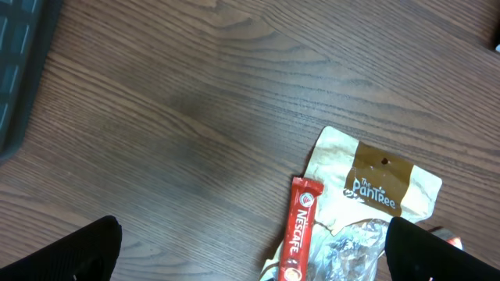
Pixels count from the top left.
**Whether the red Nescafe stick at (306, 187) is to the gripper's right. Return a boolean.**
True

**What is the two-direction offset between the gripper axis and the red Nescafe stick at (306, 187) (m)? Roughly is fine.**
Right: 0.06 m; down: 0.10 m

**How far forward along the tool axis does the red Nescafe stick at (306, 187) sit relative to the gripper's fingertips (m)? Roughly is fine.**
Roughly 0.15 m

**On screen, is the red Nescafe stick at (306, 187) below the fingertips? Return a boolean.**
False

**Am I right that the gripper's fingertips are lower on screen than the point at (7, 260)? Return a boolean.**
False

